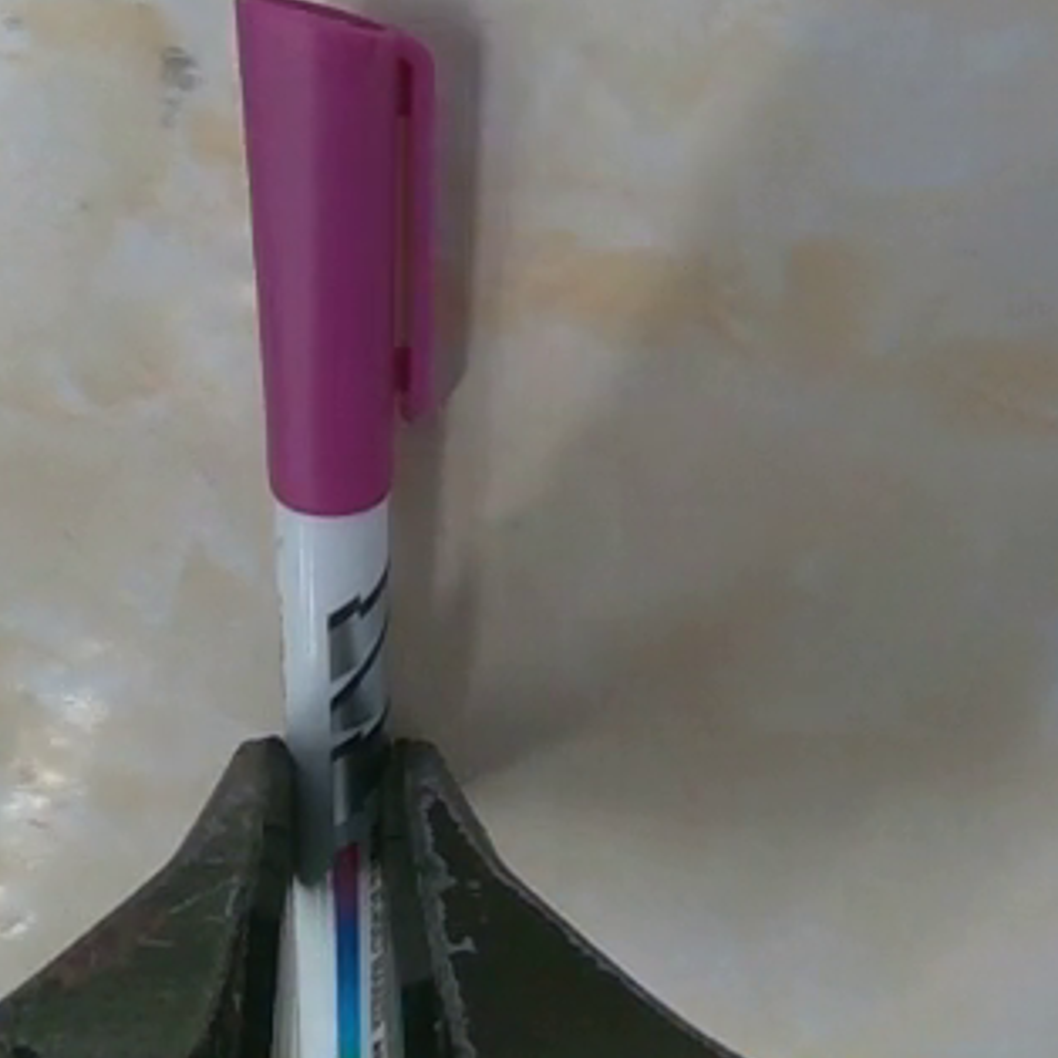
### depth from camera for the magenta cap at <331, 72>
about 0.106 m

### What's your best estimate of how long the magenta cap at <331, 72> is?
about 0.040 m

